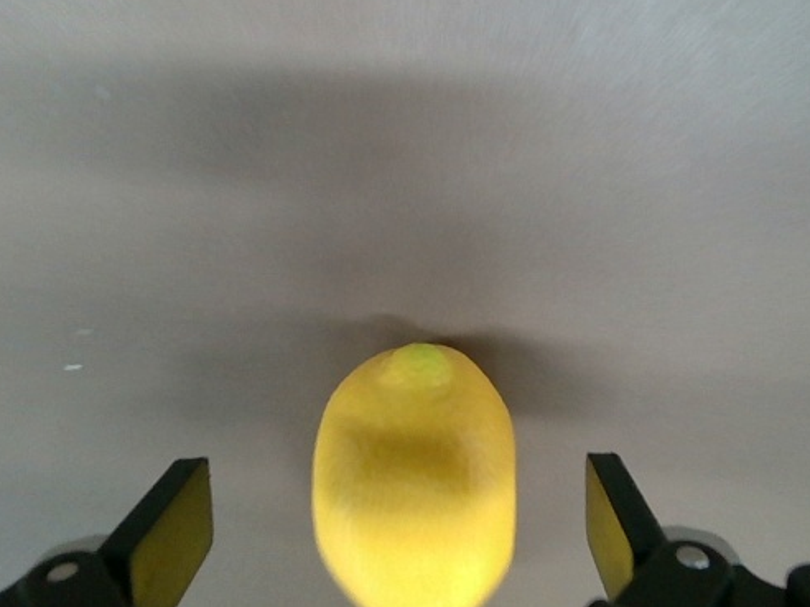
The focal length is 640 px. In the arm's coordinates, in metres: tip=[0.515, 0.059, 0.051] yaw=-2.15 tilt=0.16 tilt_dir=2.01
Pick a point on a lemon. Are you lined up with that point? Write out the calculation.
Lemon: at (415, 479)
Where the gripper would land: (399, 461)
Offset right in the picture ≈ 0.005 m
Offset up in the picture ≈ -0.004 m
Picture right, in the arm's axes = (cos(yaw), sin(yaw)) = (cos(-2.15), sin(-2.15)) = (-0.547, -0.837)
Picture up, in the arm's axes = (-sin(yaw), cos(yaw)) = (0.837, -0.547)
Move = offset right × picture right + offset up × picture up = 0.005 × (-0.547, -0.837) + (-0.004) × (0.837, -0.547) = (-0.006, -0.002) m
Target = tip + move = (0.515, 0.059) + (-0.006, -0.002) = (0.509, 0.057) m
Distance to move = √((-0.006)² + (-0.002)²) = 0.006 m
Lined up (within 0.02 m)? 0.006 < 0.02, so yes
